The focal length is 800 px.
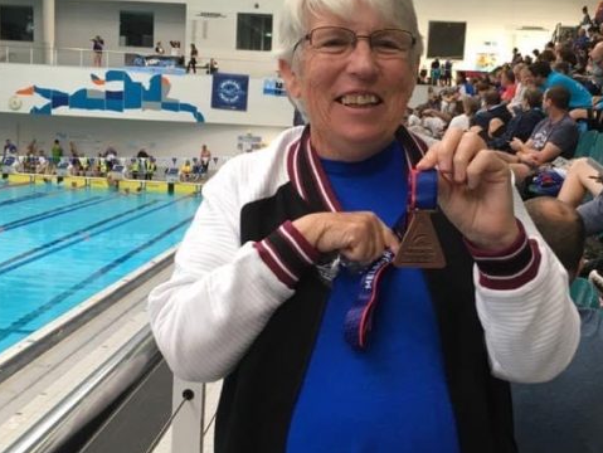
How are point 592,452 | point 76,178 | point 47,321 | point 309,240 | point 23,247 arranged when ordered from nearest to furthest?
point 309,240
point 592,452
point 47,321
point 23,247
point 76,178

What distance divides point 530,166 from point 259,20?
679 inches

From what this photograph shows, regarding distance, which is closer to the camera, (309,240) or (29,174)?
(309,240)

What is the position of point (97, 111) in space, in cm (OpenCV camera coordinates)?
(-493, -278, 1958)

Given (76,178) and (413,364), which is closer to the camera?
(413,364)

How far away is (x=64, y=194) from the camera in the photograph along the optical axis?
53.6 ft

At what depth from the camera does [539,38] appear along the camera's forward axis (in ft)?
66.5

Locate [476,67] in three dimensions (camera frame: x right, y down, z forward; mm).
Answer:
(4478, -4068, 20527)

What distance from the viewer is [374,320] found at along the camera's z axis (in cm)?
90

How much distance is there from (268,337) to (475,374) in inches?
9.4

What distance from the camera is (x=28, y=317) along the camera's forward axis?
24.1ft

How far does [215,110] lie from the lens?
1954cm

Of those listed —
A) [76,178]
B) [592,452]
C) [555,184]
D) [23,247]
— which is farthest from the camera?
[76,178]

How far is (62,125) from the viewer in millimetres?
21071

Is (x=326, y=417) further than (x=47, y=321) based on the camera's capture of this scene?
No

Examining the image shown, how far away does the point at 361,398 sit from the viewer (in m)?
0.88

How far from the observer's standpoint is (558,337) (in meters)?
0.90

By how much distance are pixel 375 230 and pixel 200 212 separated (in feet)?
0.95

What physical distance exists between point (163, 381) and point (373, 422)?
10.1ft

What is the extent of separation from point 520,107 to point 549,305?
6.10m

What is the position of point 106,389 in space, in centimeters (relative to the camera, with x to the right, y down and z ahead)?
(-25, 21, 103)

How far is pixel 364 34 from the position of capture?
0.97 m

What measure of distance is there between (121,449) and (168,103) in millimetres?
17012
